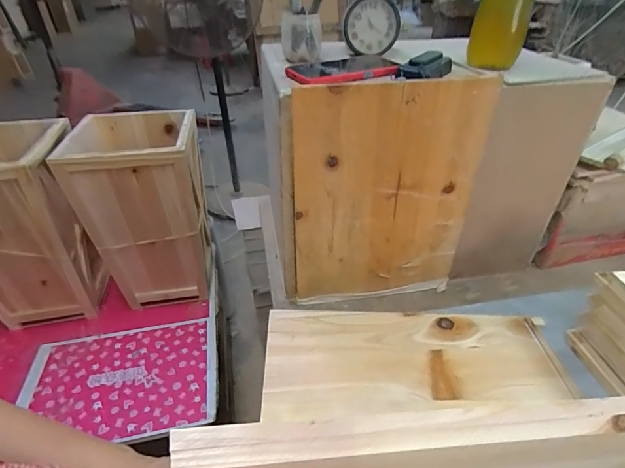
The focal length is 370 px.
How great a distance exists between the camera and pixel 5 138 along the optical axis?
808 millimetres

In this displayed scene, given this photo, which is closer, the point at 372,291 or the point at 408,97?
the point at 408,97

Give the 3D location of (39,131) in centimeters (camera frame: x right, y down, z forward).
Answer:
(-59.7, -22.4, 81.4)

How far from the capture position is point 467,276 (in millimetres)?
713

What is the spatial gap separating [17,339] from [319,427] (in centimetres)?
101.4

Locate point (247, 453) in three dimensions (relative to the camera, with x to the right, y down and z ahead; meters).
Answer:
(-0.041, 0.141, 0.239)

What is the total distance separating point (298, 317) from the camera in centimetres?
60.4

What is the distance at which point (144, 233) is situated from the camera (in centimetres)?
83.3

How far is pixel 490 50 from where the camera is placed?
553 millimetres

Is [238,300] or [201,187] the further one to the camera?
[238,300]

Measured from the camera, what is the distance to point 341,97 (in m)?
0.46

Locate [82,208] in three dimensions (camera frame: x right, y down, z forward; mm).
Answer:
(-478, -53, 774)

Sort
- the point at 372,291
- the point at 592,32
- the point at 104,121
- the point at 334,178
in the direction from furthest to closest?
1. the point at 592,32
2. the point at 104,121
3. the point at 372,291
4. the point at 334,178

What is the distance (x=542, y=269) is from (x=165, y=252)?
0.82m

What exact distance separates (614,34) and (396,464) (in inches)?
62.17

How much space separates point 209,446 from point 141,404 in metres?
0.65

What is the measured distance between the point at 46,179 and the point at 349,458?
0.76 meters

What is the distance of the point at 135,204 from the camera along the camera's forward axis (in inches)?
31.06

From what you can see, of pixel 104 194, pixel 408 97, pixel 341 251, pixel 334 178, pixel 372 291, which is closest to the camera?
pixel 408 97

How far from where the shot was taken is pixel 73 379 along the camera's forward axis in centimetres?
81.7

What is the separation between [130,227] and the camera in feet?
2.69

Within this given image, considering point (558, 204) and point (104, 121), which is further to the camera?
point (104, 121)

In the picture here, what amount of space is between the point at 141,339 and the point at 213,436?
76.0cm
